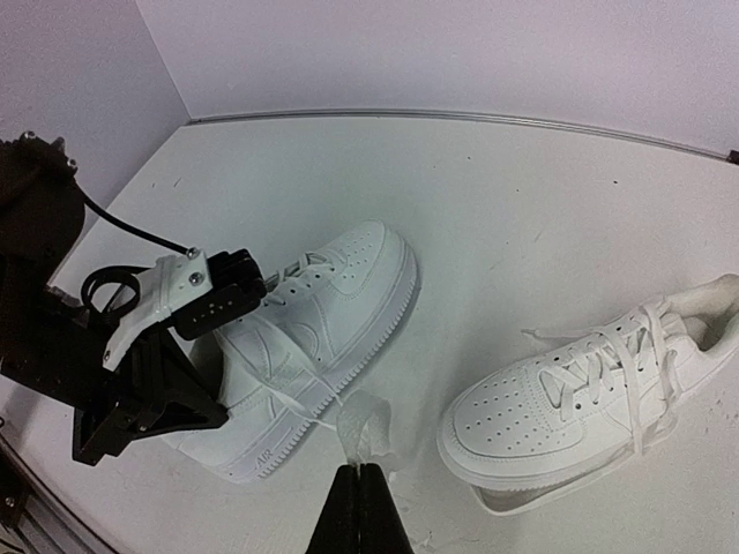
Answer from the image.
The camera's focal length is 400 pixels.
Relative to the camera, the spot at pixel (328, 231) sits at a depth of 19.1 in.
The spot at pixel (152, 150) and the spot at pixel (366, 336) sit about 27.9 in from each other.
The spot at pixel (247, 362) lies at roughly 10.9 in from the camera.
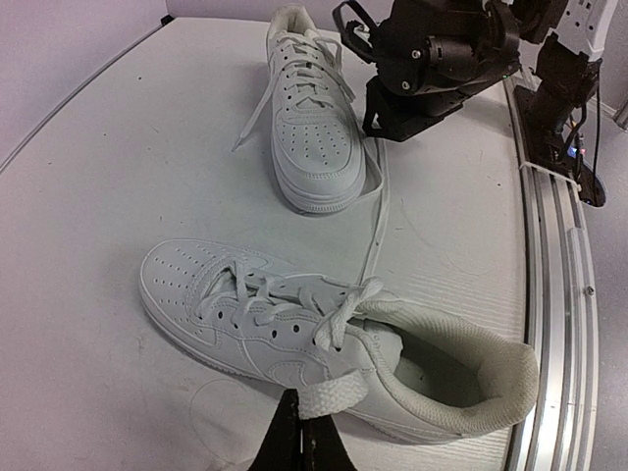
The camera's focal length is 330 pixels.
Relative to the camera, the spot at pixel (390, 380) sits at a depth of 5.7 in.
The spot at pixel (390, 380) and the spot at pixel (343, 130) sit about 9.4 in from each other.
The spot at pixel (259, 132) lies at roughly 15.3 in from the camera.
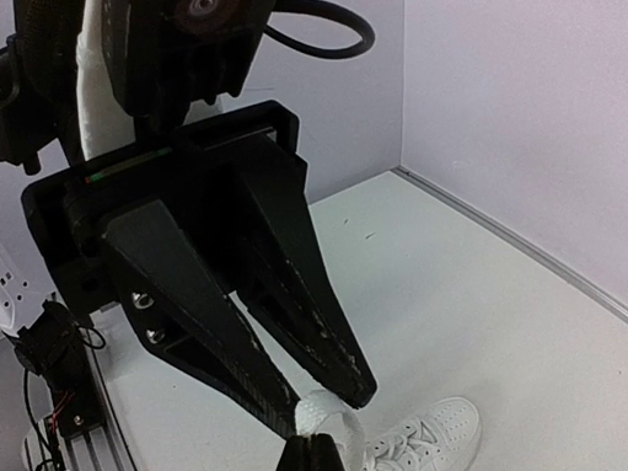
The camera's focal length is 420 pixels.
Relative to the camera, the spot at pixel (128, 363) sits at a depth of 22.5 in.
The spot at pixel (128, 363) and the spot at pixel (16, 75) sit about 20.0 in from each other.
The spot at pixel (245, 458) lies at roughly 18.0 in from the camera.
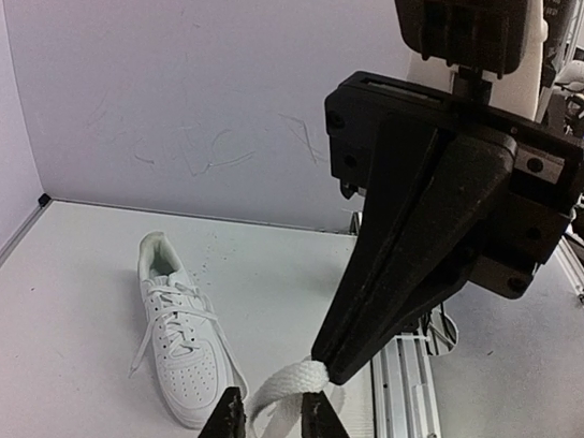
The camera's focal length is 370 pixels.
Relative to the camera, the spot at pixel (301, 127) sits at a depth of 26.0 in.
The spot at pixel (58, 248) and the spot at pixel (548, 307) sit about 39.1 in from each other.
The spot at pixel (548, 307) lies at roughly 23.7 in from the camera.
